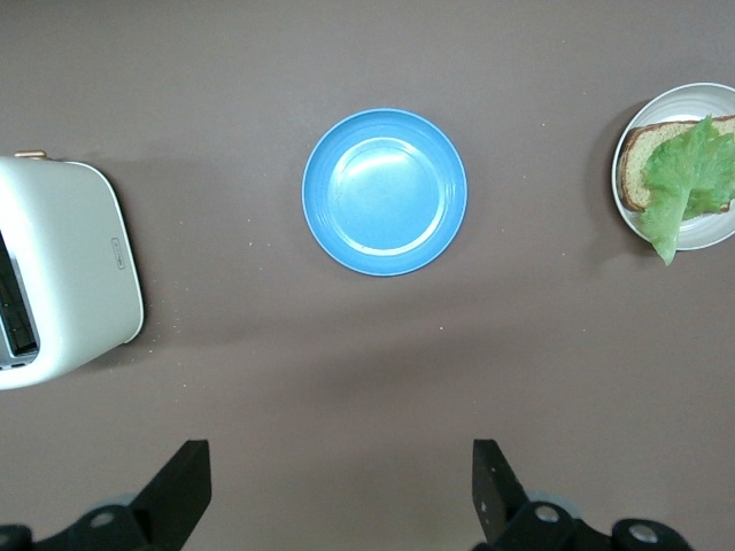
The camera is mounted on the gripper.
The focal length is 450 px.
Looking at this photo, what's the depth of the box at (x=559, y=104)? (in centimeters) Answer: Not in this picture
